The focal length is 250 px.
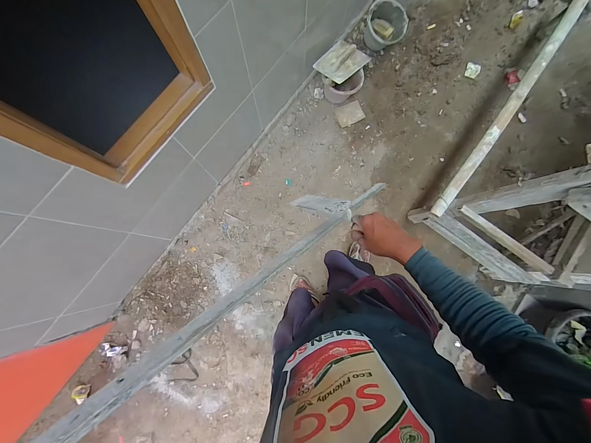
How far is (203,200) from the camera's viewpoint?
4.418 ft

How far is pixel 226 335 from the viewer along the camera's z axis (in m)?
1.38

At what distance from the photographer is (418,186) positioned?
1471mm

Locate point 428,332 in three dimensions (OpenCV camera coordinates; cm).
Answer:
(28.7, 23.9, 54.0)

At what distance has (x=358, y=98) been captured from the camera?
1546 millimetres

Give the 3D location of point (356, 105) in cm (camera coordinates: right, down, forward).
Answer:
(37.7, -71.2, 153.8)

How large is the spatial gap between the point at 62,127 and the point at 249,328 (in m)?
1.16

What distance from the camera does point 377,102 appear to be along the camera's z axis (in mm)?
1555

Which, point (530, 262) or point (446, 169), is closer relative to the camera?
point (530, 262)

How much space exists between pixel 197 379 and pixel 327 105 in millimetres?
1739

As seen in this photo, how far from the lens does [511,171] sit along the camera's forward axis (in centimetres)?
149.8

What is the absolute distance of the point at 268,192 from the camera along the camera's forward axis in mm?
1470

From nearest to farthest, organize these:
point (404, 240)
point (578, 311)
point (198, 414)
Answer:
point (404, 240) < point (578, 311) < point (198, 414)

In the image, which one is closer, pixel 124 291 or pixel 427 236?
pixel 124 291

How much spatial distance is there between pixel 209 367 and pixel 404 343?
1278mm

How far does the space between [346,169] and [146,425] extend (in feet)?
5.88

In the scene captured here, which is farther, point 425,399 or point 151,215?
point 151,215

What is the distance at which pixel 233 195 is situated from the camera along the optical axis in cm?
146.0

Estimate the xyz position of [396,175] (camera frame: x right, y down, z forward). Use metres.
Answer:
(0.598, -0.274, 1.484)

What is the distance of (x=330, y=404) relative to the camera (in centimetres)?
25.8

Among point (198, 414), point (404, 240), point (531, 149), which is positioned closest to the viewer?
point (404, 240)

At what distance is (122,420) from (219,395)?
1.715 feet

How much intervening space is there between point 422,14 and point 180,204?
184.8cm
